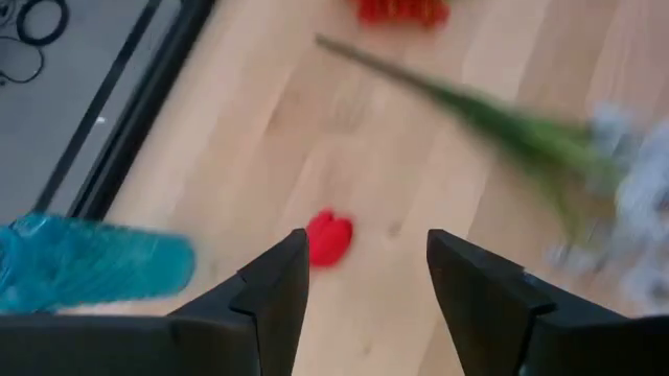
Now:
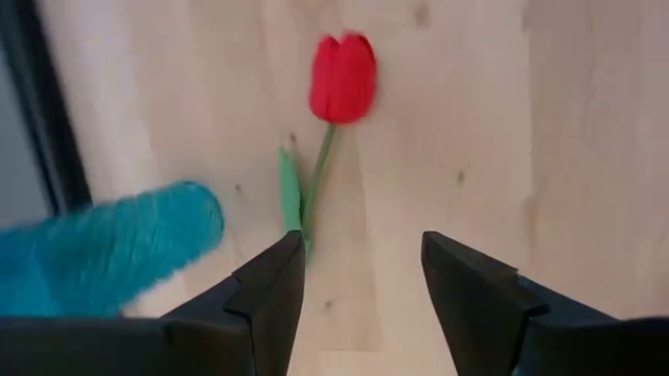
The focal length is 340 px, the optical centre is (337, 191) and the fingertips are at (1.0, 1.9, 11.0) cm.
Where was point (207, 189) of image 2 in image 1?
[193, 254]
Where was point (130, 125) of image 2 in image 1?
[173, 181]
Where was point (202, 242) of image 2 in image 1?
[165, 288]
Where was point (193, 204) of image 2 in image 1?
[176, 259]
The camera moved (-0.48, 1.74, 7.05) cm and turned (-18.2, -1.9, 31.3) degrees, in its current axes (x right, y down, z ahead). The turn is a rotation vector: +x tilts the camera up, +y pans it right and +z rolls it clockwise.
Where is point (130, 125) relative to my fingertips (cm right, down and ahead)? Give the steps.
Same point in image 1: (173, 181)
Lens distortion: small
With the camera's turn undone = (173, 181) rotated by (18.2, 1.9, -31.3) degrees = (173, 162)
Shift in x = 173 - 130 = 43 px
Pixels from centre = 173 - 337 = -164 px
Depth = (focal length × move right - pixels from centre × move ahead) / shift = (340 × (-0.48) - (-164) × 7.05) / 43 = (-163.2 - (-1156.2)) / 43 = 993 / 43 = 23.1 cm
Right of the camera ≈ -14.2 cm
Down from the camera ≈ -4.5 cm
From the fingertips = (right, down, depth) - fingertips = (-14.2, -4.5, 23.1) - (1.0, 1.9, 11.0) = (-15.2, -6.4, 12.1) cm
Between the fingers? no
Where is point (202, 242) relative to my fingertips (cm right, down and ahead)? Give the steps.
Same point in image 1: (165, 288)
Lens distortion: small
With the camera's turn undone = (165, 288) rotated by (18.2, 1.9, -31.3) degrees = (232, 247)
Shift in x = 232 - 202 = 30 px
Pixels from centre = 232 - 337 = -105 px
Depth = (focal length × move right - pixels from centre × move ahead) / shift = (340 × (-0.48) - (-105) × 7.05) / 30 = (-163.2 - (-740.25)) / 30 = 577.05 / 30 = 19.2 cm
Right of the camera = (x - centre x) × depth / focal length = (202 - 337) × 19.2 / 340 = -7.6 cm
Down from the camera = (y - centre y) × depth / focal length = (242 - 191) × 19.2 / 340 = 2.9 cm
From the fingertips = (right, down, depth) - fingertips = (-7.6, 2.9, 19.2) - (1.0, 1.9, 11.0) = (-8.6, 1.0, 8.2) cm
Between the fingers? no
